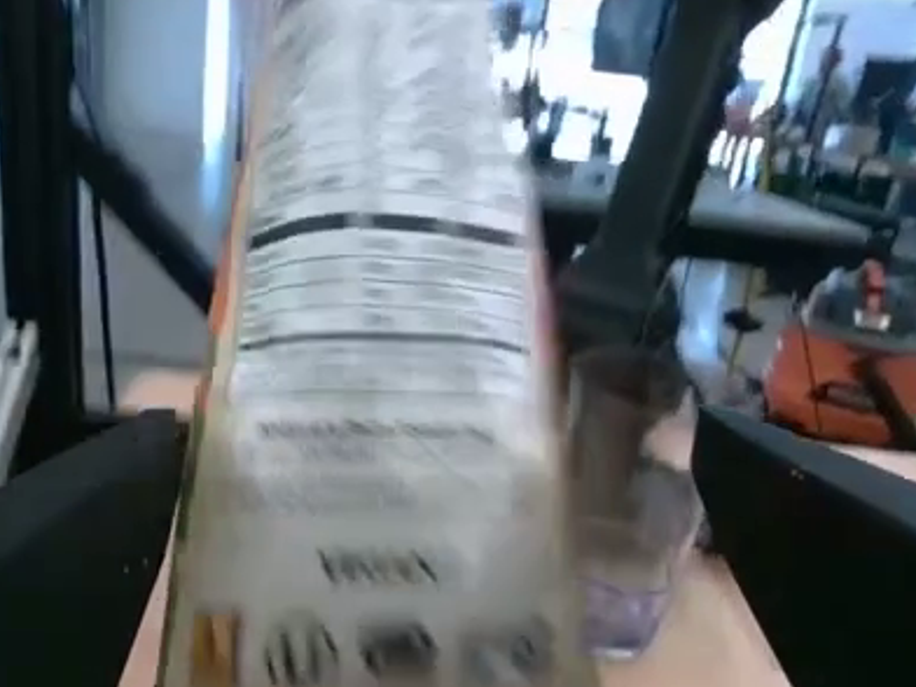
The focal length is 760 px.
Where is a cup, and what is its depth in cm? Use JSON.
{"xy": [639, 510], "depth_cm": 37.5}
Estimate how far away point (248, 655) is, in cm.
8.0
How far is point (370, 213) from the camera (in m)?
0.10
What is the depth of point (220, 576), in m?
0.08
